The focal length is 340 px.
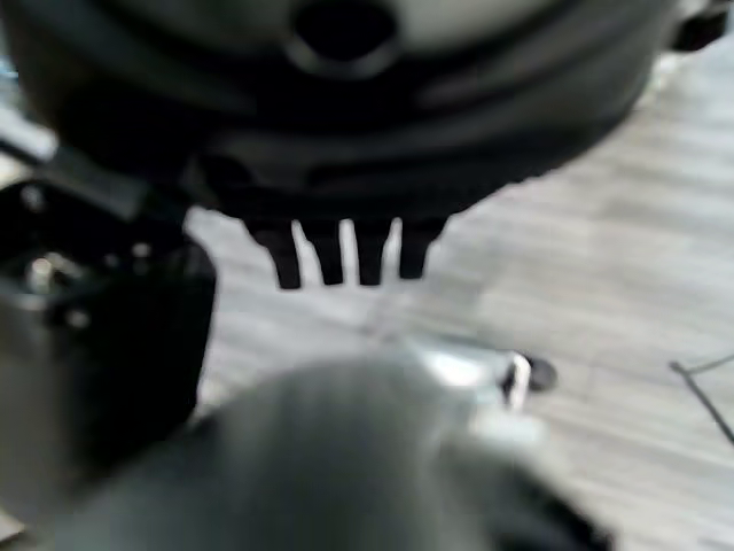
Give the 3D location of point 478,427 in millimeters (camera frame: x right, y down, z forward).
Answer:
(78, 98, 236)

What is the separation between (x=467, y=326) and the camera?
1.800ft

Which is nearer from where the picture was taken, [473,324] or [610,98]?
[610,98]

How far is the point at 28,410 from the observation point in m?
0.064

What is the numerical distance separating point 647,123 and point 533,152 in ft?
2.222

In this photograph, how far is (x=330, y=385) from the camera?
0.334 feet

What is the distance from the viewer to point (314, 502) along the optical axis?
66 millimetres

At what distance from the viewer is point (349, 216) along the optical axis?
7.2 centimetres

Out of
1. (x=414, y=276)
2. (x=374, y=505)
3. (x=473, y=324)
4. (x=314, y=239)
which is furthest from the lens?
(x=473, y=324)

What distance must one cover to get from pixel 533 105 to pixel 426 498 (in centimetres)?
8.4

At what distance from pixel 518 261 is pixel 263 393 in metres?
0.535

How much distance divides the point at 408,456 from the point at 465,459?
104 millimetres

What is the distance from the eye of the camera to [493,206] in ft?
1.869

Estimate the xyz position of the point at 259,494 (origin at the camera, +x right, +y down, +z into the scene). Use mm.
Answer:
(-20, 40, 65)

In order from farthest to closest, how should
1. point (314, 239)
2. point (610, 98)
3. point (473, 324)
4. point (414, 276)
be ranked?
point (473, 324) > point (414, 276) > point (314, 239) > point (610, 98)

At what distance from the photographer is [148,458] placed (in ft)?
0.239

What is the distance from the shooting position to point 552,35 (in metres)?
0.038

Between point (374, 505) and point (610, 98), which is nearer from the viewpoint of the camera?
point (610, 98)

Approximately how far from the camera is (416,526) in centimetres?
7.4

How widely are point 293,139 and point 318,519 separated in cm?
6.7

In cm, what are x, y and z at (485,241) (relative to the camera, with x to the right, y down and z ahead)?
(19.7, -7.1, 56.4)
